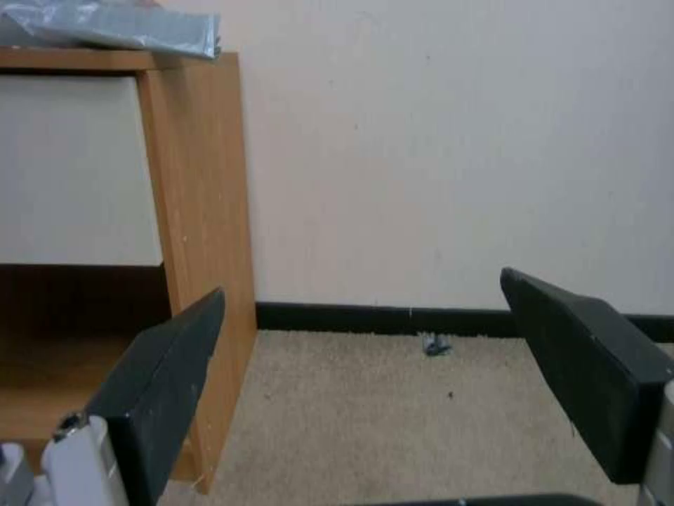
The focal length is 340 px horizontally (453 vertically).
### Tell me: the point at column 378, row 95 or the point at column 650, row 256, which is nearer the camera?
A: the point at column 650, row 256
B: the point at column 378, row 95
B

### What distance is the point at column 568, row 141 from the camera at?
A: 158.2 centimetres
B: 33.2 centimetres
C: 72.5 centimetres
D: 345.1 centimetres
C

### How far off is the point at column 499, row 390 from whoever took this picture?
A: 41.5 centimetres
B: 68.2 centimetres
B

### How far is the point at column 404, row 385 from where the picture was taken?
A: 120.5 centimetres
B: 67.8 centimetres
B

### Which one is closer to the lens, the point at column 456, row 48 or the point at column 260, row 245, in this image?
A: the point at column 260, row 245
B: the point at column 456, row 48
B

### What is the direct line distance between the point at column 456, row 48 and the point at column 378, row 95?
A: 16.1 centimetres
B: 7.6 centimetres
A

